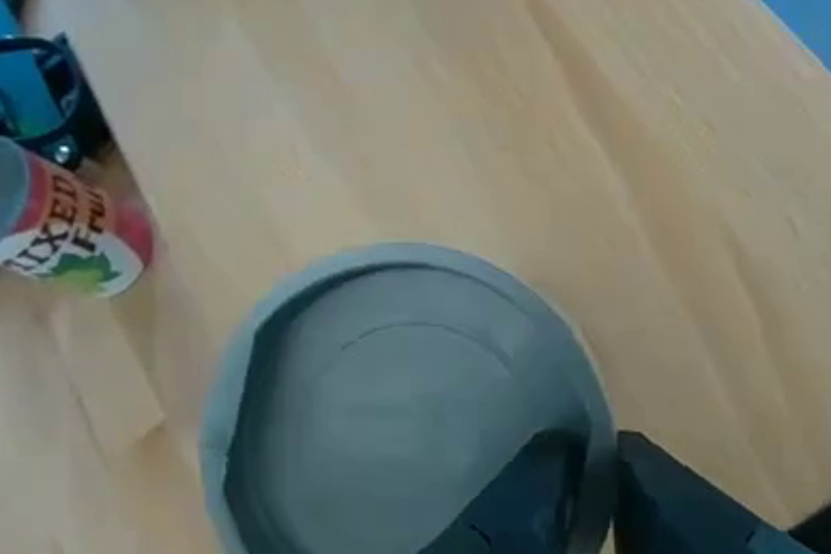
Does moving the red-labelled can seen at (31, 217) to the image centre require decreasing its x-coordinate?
no
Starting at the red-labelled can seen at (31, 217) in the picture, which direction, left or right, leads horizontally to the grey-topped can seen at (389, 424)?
right
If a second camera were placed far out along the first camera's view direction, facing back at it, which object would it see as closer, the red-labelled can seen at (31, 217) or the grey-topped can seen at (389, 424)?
the red-labelled can
